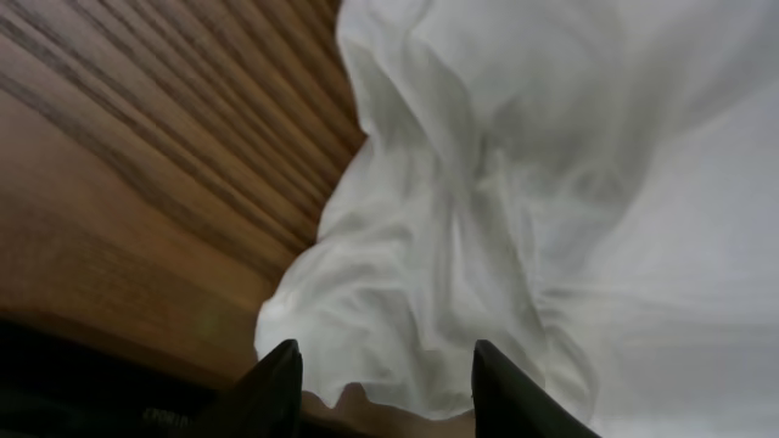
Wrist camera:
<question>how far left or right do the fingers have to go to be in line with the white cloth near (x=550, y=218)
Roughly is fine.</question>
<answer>6 centimeters to the right</answer>
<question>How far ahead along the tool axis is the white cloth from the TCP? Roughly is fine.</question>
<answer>about 7 centimeters</answer>
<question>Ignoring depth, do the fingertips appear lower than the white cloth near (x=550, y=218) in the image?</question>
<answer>yes</answer>
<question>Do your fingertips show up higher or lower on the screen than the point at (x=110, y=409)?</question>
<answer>higher</answer>
